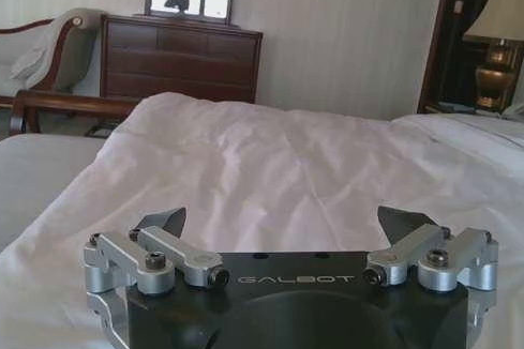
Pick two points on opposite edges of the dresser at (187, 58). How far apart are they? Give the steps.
True size ≈ 113.2 cm
Edges: (102, 56), (258, 61)
Size in pixels = √((258 - 102)² + (61 - 56)²) = 156 px
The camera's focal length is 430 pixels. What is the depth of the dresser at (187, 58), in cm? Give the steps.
Distance from the camera = focal length · true size / size in pixels = 430 · 113.2 / 156 = 312.0 cm
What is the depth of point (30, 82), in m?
2.797
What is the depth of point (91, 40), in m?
3.166
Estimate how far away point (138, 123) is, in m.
1.203
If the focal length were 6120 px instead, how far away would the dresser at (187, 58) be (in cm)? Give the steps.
Distance from the camera = focal length · true size / size in pixels = 6120 · 113.2 / 156 = 4440.9 cm
